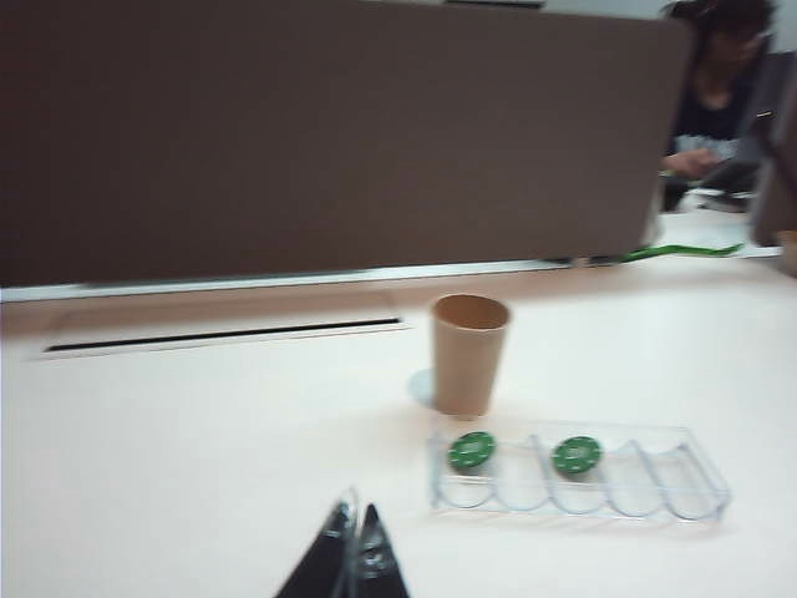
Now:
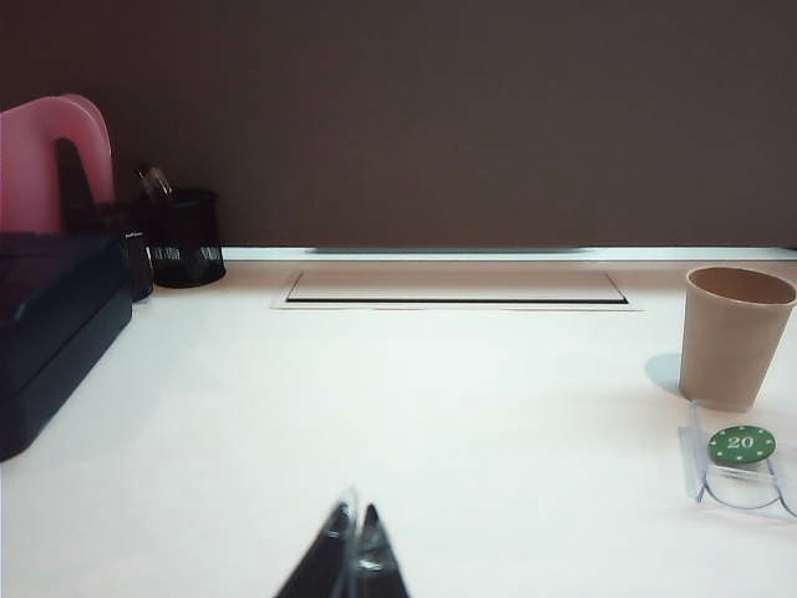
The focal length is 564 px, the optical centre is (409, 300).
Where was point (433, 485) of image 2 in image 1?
[197, 535]
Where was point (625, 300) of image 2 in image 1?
[397, 319]
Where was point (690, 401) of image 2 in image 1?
[439, 414]
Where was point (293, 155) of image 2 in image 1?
[46, 187]
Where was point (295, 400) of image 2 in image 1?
[51, 465]
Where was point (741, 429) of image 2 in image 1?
[472, 435]
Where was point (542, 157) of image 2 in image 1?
[317, 188]
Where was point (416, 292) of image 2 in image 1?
[197, 326]
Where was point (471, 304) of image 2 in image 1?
[254, 335]
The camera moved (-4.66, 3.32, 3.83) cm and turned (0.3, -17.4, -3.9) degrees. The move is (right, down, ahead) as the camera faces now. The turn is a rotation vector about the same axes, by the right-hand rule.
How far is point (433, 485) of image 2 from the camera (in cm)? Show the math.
Same point in image 1: (197, 535)
Lens distortion: small
With the camera's turn undone = (197, 535) rotated by (-0.3, 17.4, 3.9) degrees = (363, 514)
Disparity in x = 363 - 433 = -70 px
Pixels from centre = 363 - 409 = -46 px
Depth = (focal length * move right - pixels from centre * move ahead) / disparity = (564 * (-4.66) - (-46) * 3.83) / (-70) = (-2628.24 - (-176.18)) / (-70) = -2452.06 / (-70) = 35.0 cm
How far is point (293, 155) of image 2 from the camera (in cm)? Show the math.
Same point in image 1: (46, 187)
Lens distortion: small
With the camera's turn undone = (46, 187) rotated by (-0.3, 17.4, 3.9) degrees = (261, 188)
Disparity in y = 188 - 155 = 33 px
Pixels from centre = 188 - 300 = -112 px
Depth = (focal length * move down - pixels from centre * move ahead) / disparity = (564 * 3.32 - (-112) * 3.83) / 33 = (1872.48 - (-428.96)) / 33 = 2301.44 / 33 = 69.7 cm
